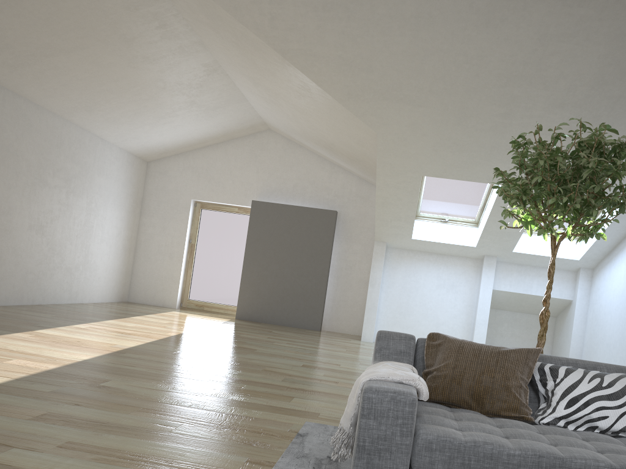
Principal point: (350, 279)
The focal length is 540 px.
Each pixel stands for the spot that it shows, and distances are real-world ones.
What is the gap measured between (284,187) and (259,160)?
2.40 feet

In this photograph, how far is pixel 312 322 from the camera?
393 inches

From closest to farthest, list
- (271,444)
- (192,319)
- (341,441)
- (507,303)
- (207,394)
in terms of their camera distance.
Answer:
1. (341,441)
2. (271,444)
3. (207,394)
4. (192,319)
5. (507,303)

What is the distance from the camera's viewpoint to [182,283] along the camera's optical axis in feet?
35.0

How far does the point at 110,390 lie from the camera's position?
3561 mm

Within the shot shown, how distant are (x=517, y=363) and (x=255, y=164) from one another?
876 centimetres

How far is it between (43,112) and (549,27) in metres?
6.61

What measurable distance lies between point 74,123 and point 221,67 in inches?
100

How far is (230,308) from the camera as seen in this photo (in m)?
10.6

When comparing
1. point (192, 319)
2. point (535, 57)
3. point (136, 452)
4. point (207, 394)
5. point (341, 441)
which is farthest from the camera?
point (192, 319)

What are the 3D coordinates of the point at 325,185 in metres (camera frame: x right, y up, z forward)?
(-0.48, 1.78, 10.34)

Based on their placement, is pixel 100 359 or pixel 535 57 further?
pixel 535 57

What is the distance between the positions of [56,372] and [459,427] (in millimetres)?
3043

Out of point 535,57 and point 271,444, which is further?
point 535,57

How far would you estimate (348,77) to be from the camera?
5777 mm

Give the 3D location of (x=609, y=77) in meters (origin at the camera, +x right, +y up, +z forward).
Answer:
(2.49, 1.94, 5.21)

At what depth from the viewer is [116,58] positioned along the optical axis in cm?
672

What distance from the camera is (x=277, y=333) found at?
862cm

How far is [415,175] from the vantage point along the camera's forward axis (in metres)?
7.25

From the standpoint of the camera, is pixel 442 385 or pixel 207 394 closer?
pixel 442 385

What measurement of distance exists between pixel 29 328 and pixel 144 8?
3637 millimetres

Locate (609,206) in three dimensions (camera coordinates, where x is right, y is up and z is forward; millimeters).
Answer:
(1506, 424, 3159)

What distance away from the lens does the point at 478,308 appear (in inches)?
356
